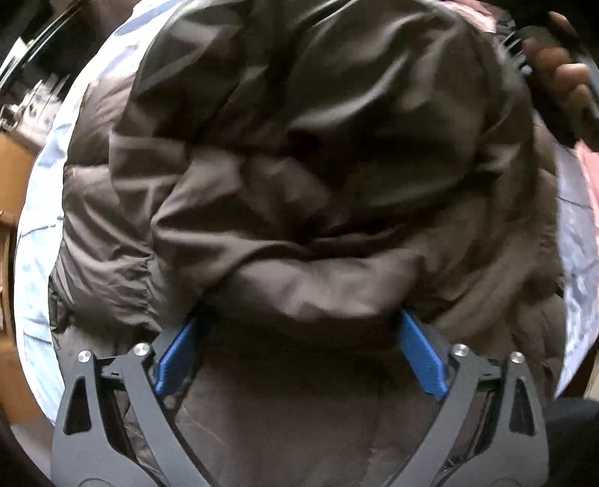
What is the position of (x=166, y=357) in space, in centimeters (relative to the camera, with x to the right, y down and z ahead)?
(-4.8, 4.3, 6.5)

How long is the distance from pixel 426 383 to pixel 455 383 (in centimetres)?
2.0

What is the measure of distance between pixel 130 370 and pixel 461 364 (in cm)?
11.1

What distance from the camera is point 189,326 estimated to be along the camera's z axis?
3.38 inches

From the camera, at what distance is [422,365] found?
73 millimetres

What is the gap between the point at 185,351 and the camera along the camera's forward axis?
7.8 cm

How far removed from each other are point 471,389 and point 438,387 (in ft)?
0.05

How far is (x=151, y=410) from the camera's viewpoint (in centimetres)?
3.8

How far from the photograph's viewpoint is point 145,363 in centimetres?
5.7

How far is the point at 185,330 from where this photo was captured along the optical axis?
0.270 ft

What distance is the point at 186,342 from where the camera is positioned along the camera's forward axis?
0.08 metres

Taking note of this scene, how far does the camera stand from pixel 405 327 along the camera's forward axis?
0.302 feet

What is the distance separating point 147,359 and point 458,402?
100 millimetres

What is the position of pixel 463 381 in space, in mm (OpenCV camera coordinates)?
(51, 45, 48)

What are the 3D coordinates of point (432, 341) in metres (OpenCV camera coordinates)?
(0.052, 0.040, 0.074)

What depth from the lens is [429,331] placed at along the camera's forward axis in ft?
0.26
